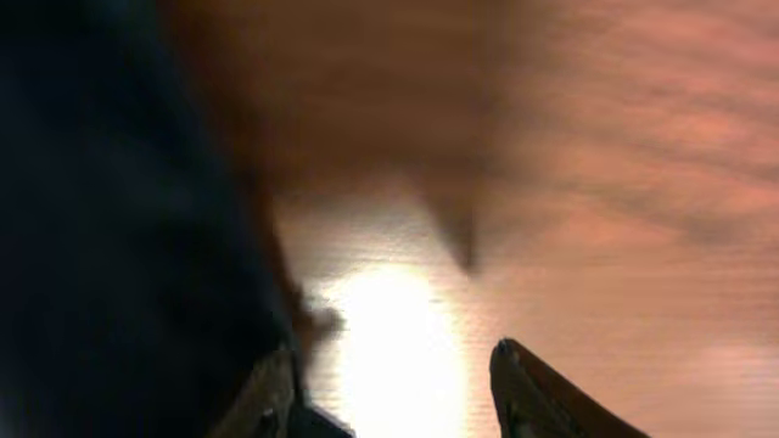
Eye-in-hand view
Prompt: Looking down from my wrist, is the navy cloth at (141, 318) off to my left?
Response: Yes

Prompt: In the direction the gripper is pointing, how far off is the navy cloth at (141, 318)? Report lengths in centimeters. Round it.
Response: Approximately 1 centimeter

